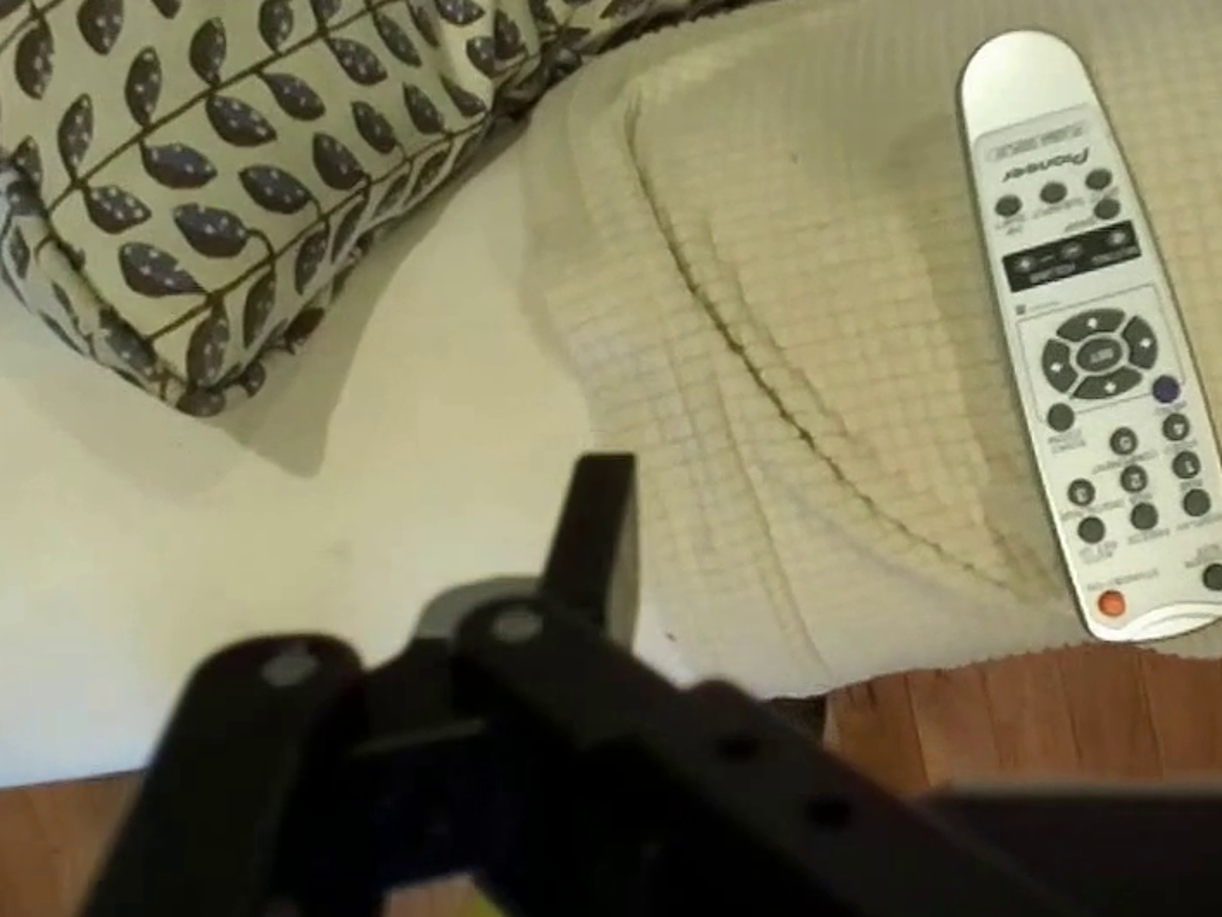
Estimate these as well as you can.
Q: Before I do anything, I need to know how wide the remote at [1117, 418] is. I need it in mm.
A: Around 45 millimeters, I'd say.
